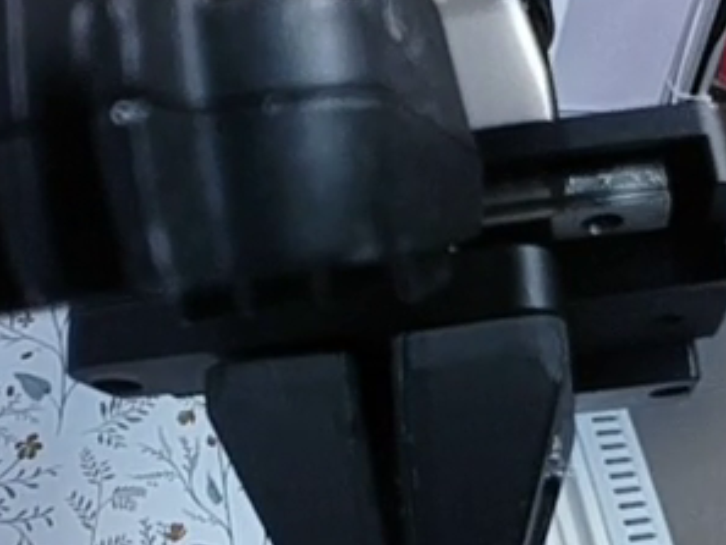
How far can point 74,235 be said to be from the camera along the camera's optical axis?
1.27 inches

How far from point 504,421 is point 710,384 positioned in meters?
0.507

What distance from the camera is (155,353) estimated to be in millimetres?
109

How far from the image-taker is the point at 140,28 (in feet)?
0.101

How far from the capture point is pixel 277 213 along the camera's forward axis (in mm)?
35

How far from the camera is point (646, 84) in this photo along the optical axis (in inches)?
29.37

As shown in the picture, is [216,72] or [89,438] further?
[89,438]

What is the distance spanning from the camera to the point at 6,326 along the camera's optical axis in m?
0.561

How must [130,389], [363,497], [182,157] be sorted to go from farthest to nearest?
[130,389]
[363,497]
[182,157]

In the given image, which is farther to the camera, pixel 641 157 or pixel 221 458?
pixel 221 458

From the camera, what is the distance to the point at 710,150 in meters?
0.101

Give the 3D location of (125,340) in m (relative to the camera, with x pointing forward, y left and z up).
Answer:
(0.111, 0.032, -0.009)

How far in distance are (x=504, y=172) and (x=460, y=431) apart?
3.4 cm

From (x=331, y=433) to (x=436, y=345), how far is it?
1.7 centimetres

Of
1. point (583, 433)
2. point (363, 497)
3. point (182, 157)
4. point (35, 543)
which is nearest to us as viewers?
point (182, 157)

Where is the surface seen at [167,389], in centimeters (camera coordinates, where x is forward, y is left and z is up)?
(12.3, 3.0, -1.8)

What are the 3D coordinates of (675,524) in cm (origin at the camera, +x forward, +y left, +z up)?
(47.0, -19.2, -15.3)

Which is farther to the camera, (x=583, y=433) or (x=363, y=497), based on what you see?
(x=583, y=433)

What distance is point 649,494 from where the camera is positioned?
19.04 inches

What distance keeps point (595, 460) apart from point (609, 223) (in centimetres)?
42.4

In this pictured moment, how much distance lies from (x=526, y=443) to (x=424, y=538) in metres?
0.017

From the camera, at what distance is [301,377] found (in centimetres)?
10.3
